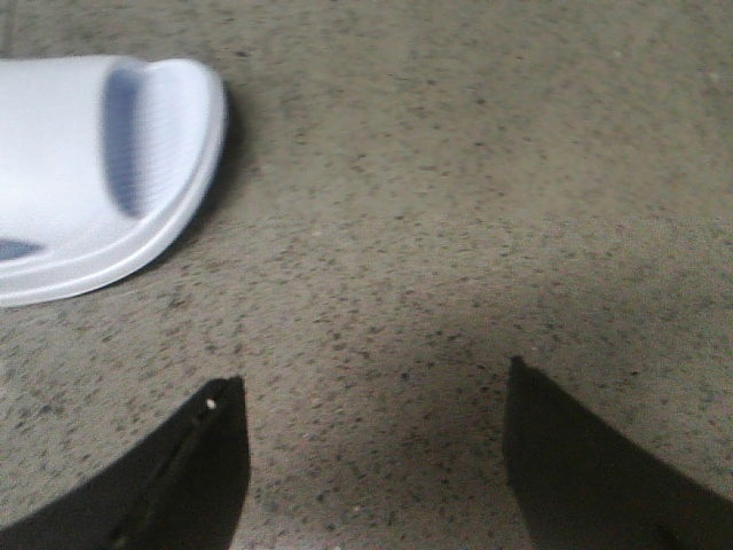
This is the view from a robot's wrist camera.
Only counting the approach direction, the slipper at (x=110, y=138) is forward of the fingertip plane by 146 millimetres.
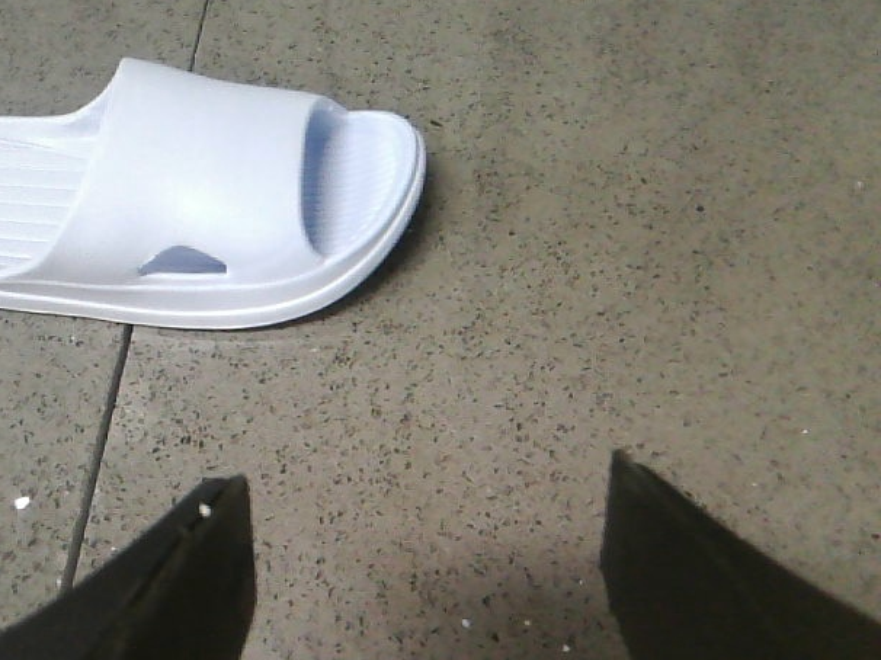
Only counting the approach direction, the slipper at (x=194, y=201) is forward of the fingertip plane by 162 millimetres.
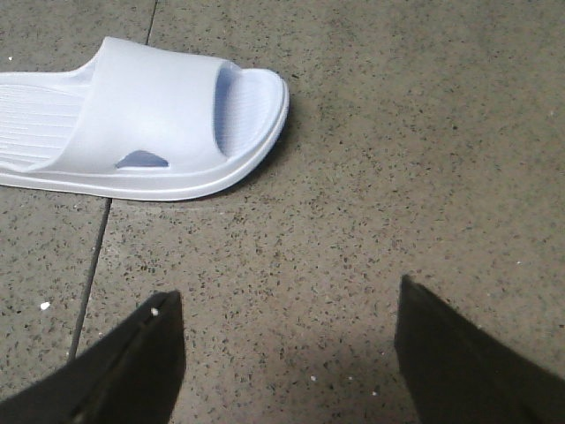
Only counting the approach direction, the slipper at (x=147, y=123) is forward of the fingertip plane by 164 millimetres.
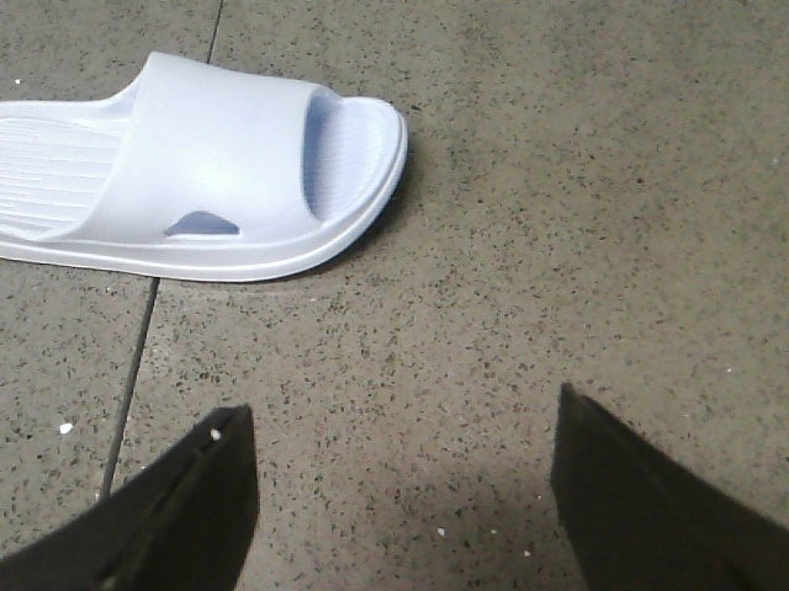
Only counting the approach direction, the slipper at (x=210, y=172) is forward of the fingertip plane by 163 millimetres.
